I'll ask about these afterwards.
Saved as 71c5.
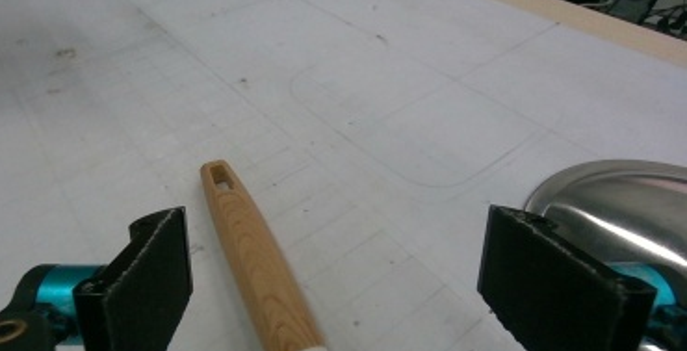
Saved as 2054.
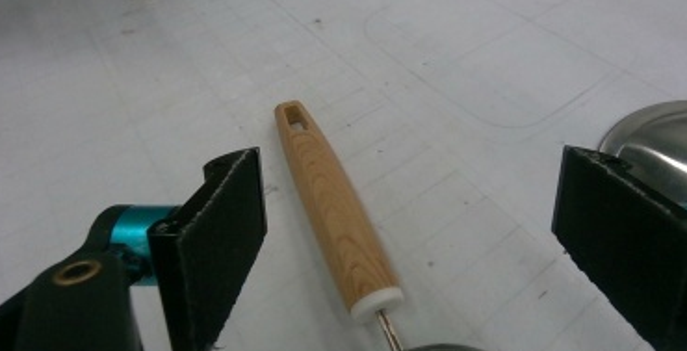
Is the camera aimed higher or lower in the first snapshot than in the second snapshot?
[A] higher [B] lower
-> A
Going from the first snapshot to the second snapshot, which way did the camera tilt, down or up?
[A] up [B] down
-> B
